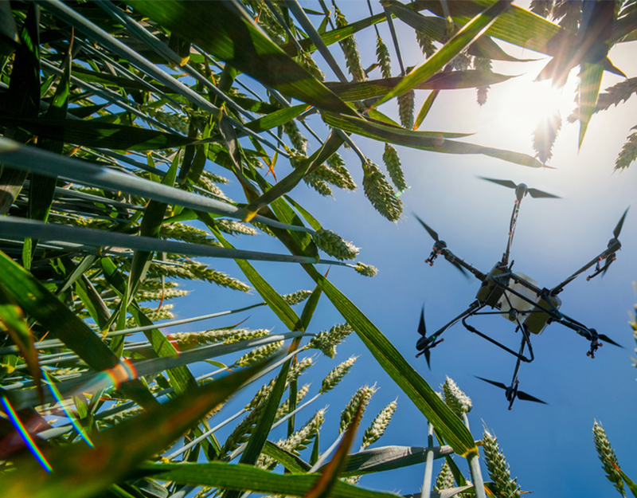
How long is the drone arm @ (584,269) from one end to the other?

Approximately 0.71 m

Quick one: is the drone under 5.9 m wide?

Yes

